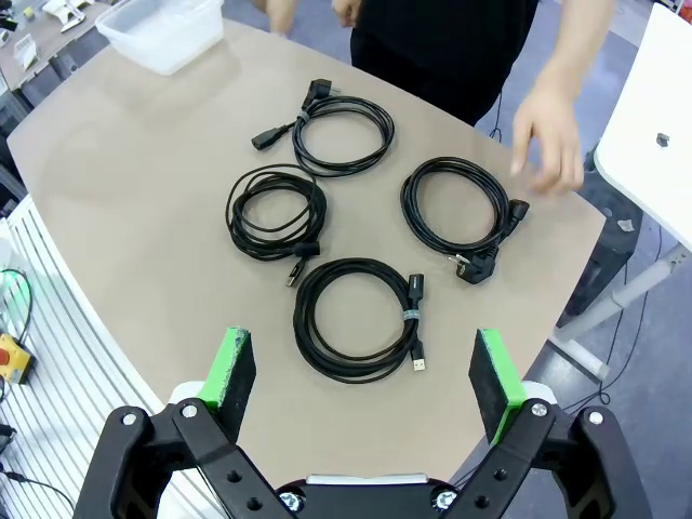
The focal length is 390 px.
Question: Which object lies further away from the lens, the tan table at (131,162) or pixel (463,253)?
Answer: The tan table at (131,162).

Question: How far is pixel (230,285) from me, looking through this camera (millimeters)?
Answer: 494mm.

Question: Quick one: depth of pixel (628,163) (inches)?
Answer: 21.7in.

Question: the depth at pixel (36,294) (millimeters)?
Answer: 674mm.

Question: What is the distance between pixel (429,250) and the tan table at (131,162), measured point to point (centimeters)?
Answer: 52.5cm.

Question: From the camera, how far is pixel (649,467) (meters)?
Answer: 1.036m.

